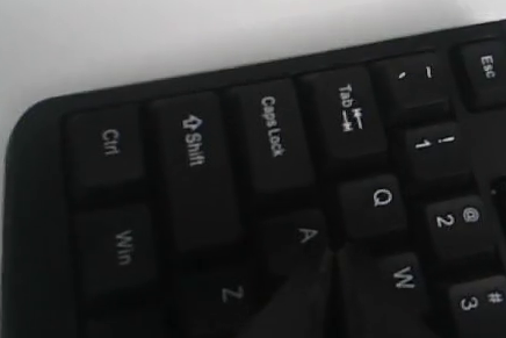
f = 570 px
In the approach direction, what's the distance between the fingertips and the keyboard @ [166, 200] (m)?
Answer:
About 0.019 m, forward only.
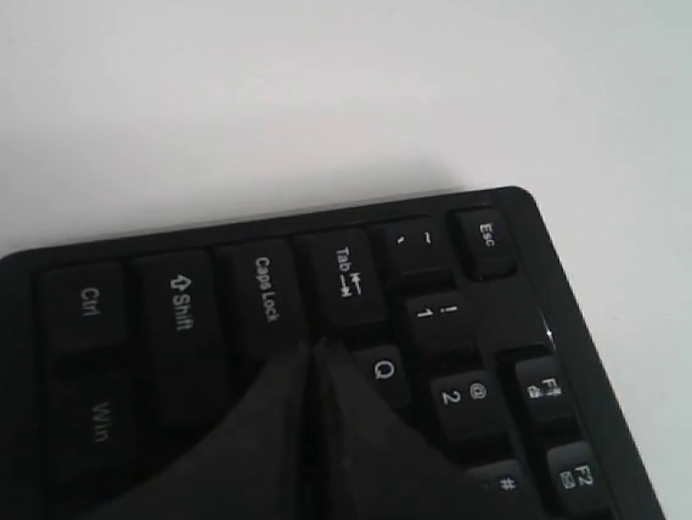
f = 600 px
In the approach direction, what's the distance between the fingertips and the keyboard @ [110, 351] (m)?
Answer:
About 0.009 m, forward only.
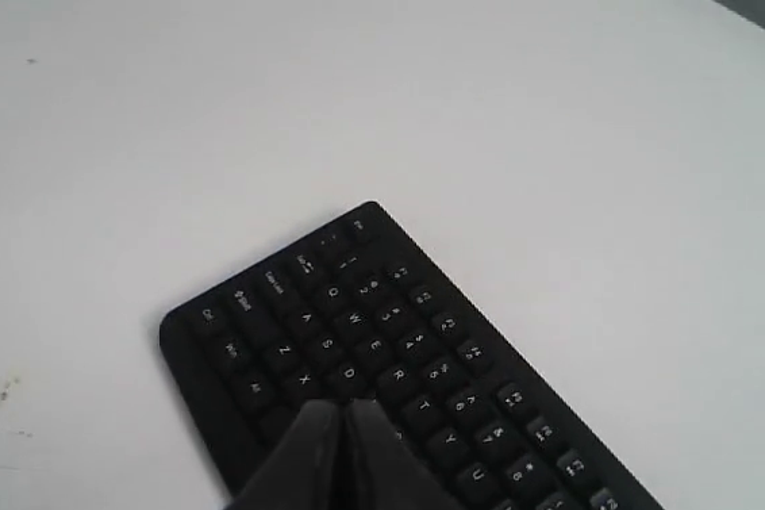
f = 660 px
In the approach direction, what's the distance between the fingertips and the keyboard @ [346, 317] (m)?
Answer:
About 0.207 m, forward only.
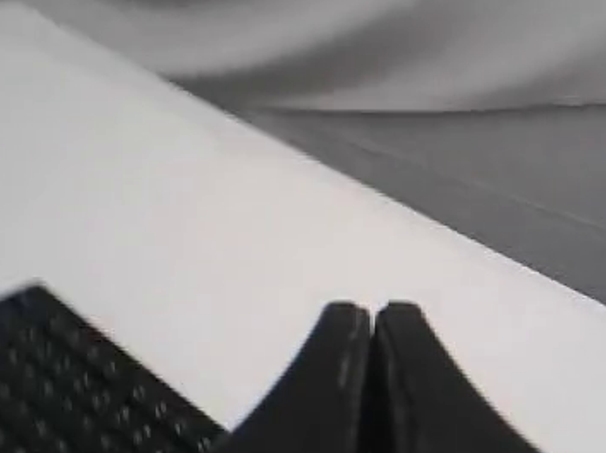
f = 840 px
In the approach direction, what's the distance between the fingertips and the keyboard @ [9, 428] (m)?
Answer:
About 0.301 m, forward only.
